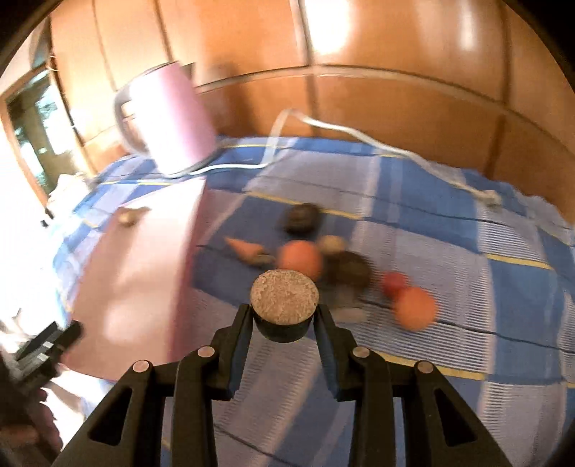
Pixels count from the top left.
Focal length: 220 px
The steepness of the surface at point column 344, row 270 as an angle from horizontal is 11°.
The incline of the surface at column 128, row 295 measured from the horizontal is 2°.
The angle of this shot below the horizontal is 46°.
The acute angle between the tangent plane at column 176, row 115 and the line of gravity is 7°.
